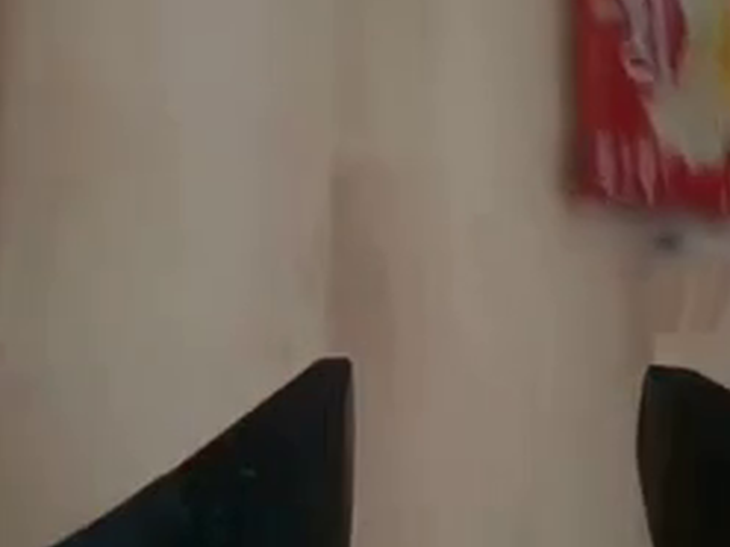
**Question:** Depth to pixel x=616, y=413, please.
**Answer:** The estimated depth of pixel x=616, y=413 from the camera is 0.374 meters.

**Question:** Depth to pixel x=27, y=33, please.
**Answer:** The estimated depth of pixel x=27, y=33 from the camera is 0.306 meters.

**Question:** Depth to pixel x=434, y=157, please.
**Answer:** The estimated depth of pixel x=434, y=157 from the camera is 0.358 meters.

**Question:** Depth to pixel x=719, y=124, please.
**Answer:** The estimated depth of pixel x=719, y=124 from the camera is 0.406 meters.

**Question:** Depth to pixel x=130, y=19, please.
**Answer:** The estimated depth of pixel x=130, y=19 from the camera is 0.320 meters.

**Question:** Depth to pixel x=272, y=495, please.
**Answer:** The estimated depth of pixel x=272, y=495 from the camera is 0.073 meters.

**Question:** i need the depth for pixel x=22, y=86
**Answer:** Pixel x=22, y=86 sits 0.302 meters from the camera.

